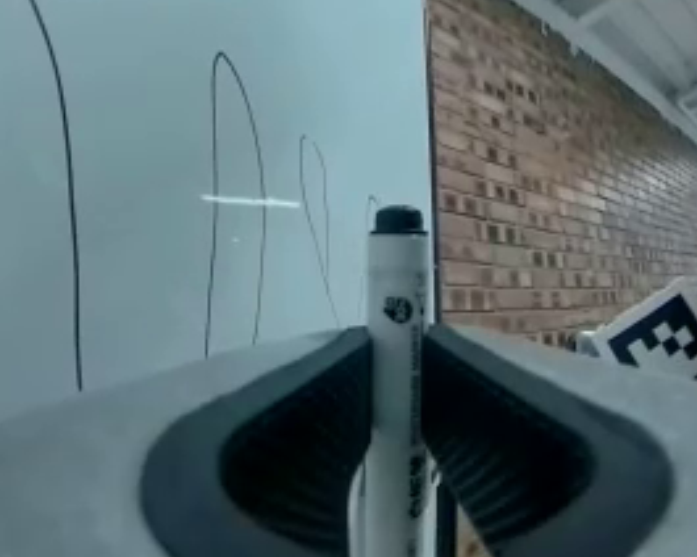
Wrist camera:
The estimated depth of the black-capped marker at x=393, y=398 from the camera is eleven centimetres.
The distance from the camera to the surface at x=448, y=24 minus the distance to the surface at x=485, y=426 comes out to one hundred four centimetres.
The camera depth at the surface at x=40, y=179 is nine centimetres.
Given the surface at x=345, y=40 and the surface at x=261, y=277, the farther one from the lens is the surface at x=345, y=40.
